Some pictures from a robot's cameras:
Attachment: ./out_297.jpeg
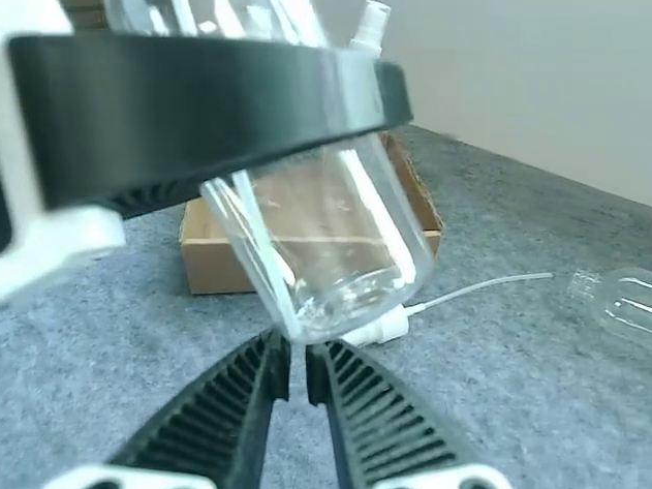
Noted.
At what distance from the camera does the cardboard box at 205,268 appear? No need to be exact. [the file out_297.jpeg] 28 centimeters
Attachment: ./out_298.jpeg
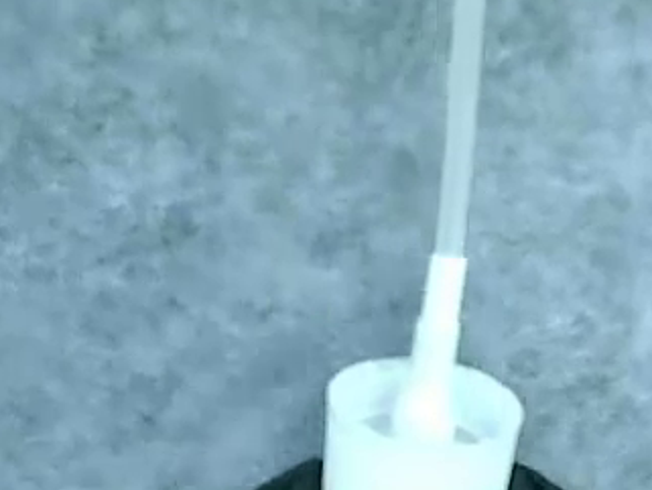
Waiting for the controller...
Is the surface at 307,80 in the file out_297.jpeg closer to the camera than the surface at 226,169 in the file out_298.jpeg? yes
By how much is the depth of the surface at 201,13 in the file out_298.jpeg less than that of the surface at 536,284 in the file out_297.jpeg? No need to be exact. 20 centimeters
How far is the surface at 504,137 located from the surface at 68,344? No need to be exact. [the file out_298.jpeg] 6 centimeters
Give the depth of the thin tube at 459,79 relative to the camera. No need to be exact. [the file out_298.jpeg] 11 centimeters
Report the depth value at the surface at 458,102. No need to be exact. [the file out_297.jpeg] 47 centimeters
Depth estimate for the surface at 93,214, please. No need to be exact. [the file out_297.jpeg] 7 centimeters
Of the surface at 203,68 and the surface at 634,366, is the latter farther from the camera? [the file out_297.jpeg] yes
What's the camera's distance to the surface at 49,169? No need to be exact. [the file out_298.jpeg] 12 centimeters
